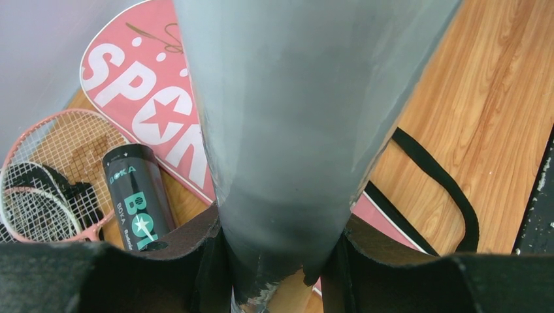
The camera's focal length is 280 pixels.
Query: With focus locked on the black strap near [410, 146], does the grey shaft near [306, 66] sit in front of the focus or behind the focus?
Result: in front of the focus
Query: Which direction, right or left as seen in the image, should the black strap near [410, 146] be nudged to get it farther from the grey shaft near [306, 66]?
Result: right
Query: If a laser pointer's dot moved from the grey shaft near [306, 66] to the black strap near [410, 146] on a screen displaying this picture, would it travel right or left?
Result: right
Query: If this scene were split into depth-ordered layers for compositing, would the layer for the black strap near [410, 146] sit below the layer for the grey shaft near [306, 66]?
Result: yes
